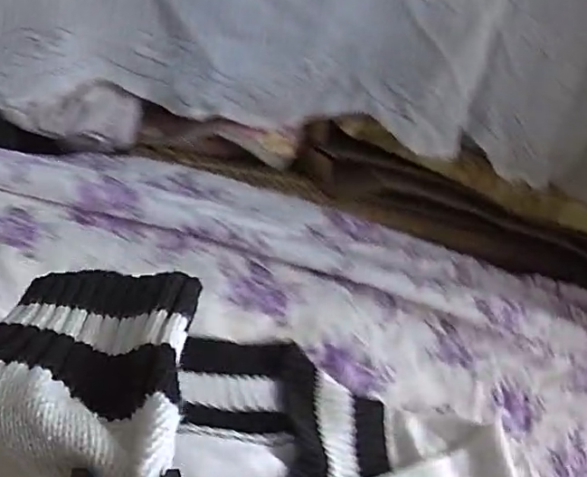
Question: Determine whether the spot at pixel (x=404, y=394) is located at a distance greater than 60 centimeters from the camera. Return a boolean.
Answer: false

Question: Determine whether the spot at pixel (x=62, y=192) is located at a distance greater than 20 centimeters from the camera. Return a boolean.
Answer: true

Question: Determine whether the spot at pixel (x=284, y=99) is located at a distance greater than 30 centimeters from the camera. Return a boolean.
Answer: true

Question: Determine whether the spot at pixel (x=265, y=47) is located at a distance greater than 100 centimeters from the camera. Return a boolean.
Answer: false

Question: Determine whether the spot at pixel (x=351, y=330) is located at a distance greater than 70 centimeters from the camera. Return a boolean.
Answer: false

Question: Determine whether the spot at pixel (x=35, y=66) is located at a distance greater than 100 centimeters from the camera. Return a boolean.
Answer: false

